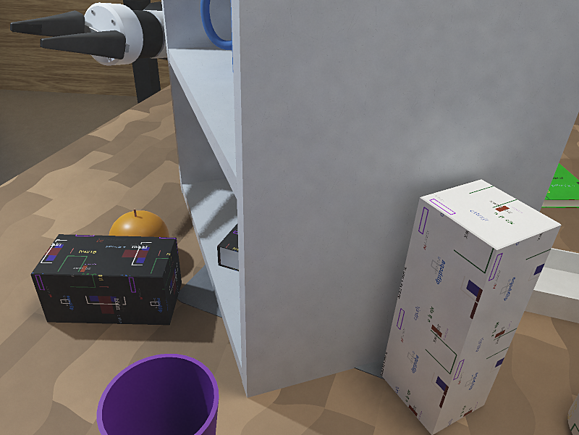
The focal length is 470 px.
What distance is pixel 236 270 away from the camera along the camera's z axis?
548mm

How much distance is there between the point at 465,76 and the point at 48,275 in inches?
16.15

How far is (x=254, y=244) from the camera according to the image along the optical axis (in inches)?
13.19

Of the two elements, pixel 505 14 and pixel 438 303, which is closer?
pixel 505 14

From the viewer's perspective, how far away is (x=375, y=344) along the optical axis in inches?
17.71

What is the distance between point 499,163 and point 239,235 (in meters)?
0.21

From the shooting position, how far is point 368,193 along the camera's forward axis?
34.5cm

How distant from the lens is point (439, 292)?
0.35 metres

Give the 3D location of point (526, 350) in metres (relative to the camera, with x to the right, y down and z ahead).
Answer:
(0.246, 0.138, 0.486)

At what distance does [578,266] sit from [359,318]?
13.35 inches

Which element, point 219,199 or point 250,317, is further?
point 219,199

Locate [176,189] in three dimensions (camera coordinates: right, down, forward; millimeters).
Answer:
(-176, -44, 733)

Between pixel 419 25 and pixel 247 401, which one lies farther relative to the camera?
pixel 247 401

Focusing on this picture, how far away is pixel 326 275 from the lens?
1.236 feet

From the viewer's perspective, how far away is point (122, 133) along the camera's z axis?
0.90 meters

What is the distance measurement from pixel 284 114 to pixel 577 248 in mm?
541

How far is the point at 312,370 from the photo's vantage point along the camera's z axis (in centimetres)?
43.8

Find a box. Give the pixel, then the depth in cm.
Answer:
(462, 298), 32.8 cm
